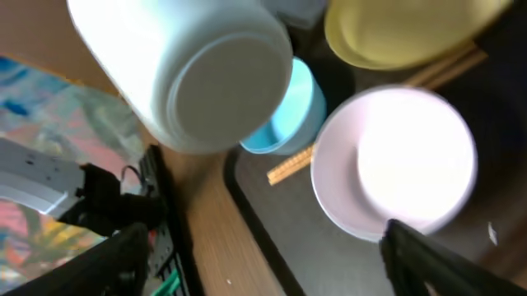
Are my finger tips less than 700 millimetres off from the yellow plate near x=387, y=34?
yes
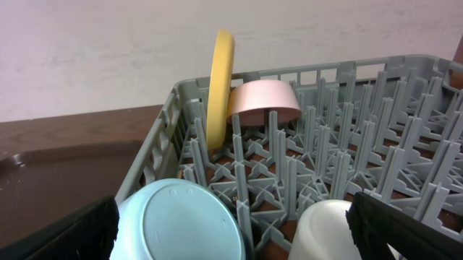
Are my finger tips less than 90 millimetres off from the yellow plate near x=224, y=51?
no
